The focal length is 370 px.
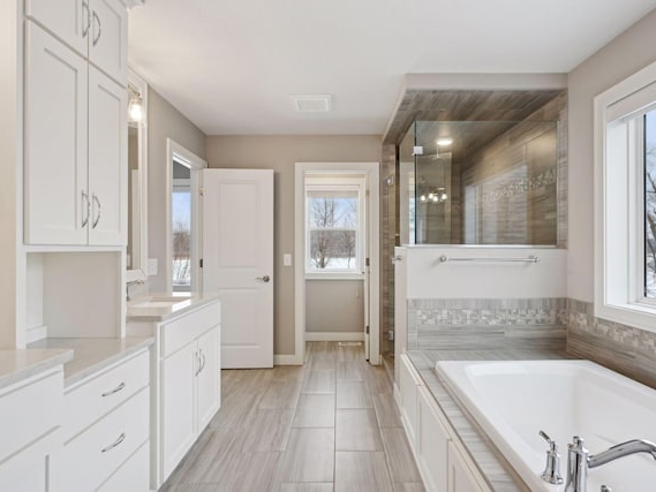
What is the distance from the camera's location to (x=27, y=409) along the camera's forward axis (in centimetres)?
100

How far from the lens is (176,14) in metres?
1.89

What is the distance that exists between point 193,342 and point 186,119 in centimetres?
214

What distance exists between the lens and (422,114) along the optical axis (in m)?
3.10

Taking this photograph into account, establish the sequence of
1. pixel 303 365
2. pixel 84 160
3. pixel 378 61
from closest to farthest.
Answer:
pixel 84 160 → pixel 378 61 → pixel 303 365

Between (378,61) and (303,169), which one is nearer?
(378,61)

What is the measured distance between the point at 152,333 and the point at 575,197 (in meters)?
2.64

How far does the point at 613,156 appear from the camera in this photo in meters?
2.12

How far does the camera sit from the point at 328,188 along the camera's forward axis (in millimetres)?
4961

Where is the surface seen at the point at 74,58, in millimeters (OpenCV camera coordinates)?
(-973, -721, 1439)

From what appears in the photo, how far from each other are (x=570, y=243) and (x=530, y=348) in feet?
2.48

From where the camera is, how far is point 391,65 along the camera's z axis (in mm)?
2423

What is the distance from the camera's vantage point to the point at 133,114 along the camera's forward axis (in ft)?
7.92

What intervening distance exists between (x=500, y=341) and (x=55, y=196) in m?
2.63

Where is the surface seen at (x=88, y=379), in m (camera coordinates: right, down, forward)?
(-0.84, 0.47, 1.31)

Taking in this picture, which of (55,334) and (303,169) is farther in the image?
(303,169)

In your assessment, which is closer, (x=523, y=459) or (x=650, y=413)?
(x=523, y=459)

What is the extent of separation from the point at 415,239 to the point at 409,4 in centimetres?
145

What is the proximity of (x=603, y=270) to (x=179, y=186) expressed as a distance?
13.0 feet

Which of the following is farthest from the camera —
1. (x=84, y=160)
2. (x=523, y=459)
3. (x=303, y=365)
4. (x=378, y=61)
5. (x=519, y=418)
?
(x=303, y=365)

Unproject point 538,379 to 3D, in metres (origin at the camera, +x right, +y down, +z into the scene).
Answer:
(1.17, 0.74, 2.07)

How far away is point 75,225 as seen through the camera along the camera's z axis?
1461 millimetres

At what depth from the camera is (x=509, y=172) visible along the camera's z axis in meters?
2.78
